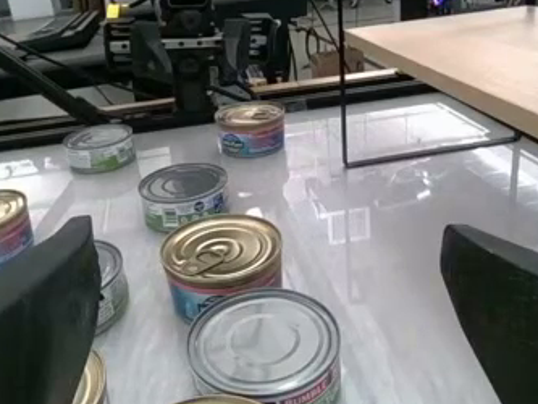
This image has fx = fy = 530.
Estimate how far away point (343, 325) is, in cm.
34.1
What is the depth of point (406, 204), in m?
0.48
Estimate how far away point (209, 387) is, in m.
0.27
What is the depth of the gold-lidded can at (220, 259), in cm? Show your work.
True size ~ 8.2 cm
Endpoints: (166, 280), (279, 237)
Size in pixels = sqrt((279 - 166)**2 + (280 - 237)**2) = 121 px
Depth = focal length * true size / size in pixels = 530 * 8.2 / 121 = 35.9 cm
